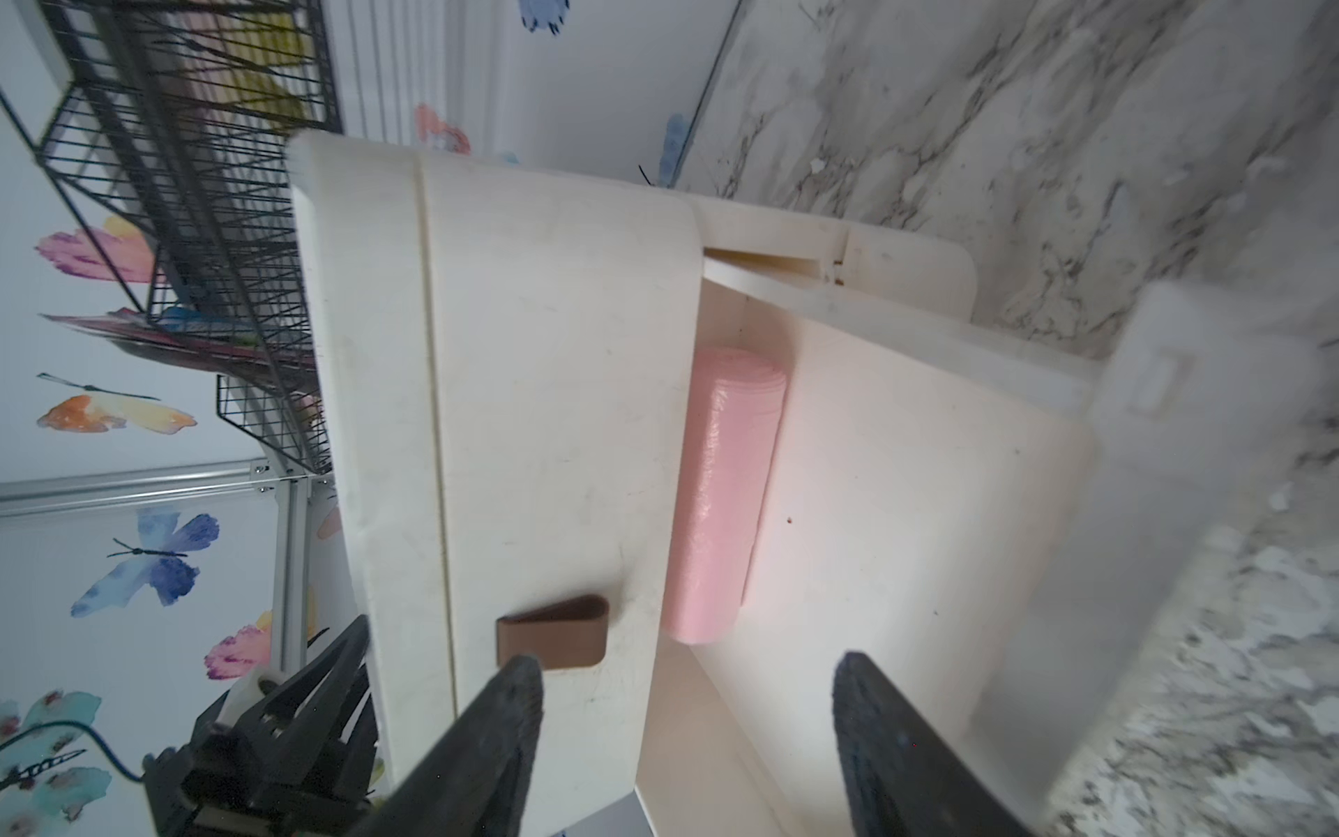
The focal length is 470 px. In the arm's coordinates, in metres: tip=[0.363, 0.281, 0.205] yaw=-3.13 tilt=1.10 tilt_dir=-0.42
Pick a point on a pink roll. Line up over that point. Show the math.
Pink roll: at (736, 390)
Going straight down, the gripper lands at: (980, 575)
Offset right in the image ≈ -0.076 m
Offset up in the image ≈ 0.053 m
Image right, in the arm's axes = (cos(yaw), sin(yaw)) = (cos(-3.13), sin(-3.13)) = (-1.000, -0.012)
Image up, in the arm's axes = (-sin(yaw), cos(yaw)) = (0.012, -1.000)
Move = offset right · image right + offset up · image up = -0.076 · (-1.000, -0.012) + 0.053 · (0.012, -1.000) = (0.077, -0.052) m
New position = tip + move = (0.363, 0.281) + (0.077, -0.052) = (0.440, 0.229) m
Length of the move = √(0.077² + (-0.052)²) = 0.093 m
Already lined up (within 0.02 m)? 0.093 ≥ 0.02, so no
